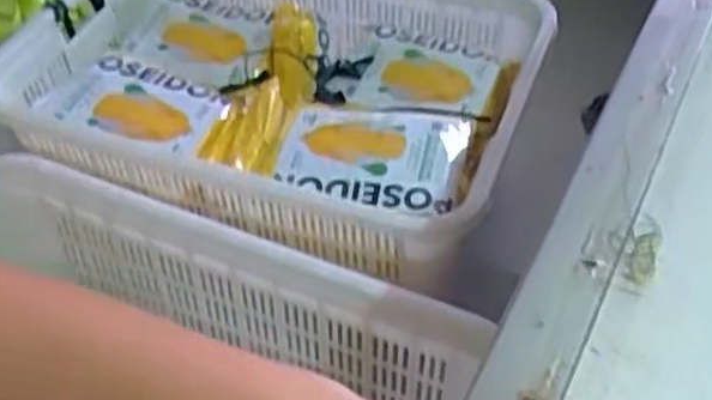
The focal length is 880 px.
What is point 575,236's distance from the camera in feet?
1.892

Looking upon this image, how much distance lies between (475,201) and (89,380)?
0.835 meters

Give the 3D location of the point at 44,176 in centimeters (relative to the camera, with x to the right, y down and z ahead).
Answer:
(-41.0, -3.1, 118.2)

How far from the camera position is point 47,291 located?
1.214 ft

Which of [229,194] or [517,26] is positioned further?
[517,26]

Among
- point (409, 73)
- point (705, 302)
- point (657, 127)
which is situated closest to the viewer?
point (705, 302)

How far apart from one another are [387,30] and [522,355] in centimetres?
111.2

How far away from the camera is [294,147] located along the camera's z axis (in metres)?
1.350

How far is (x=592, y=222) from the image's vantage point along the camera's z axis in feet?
1.921

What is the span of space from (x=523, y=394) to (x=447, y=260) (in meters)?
0.748

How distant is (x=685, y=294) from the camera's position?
0.544 m

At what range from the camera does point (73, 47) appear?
4.867 feet

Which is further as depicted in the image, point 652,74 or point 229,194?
point 229,194

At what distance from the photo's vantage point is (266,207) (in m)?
1.255

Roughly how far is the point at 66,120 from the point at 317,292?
1.767ft

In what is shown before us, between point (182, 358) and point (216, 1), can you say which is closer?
point (182, 358)

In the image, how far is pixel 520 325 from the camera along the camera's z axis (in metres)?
0.529

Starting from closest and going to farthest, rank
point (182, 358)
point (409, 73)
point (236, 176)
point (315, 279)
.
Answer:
point (182, 358) → point (315, 279) → point (236, 176) → point (409, 73)

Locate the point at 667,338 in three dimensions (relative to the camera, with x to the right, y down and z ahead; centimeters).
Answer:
(18.7, 8.3, 52.4)

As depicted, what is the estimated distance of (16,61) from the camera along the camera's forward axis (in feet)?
4.792

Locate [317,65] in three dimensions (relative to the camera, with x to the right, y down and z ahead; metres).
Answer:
(-0.067, -0.232, 1.514)

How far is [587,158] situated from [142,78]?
1.010 metres

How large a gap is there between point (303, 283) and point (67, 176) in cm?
35.9
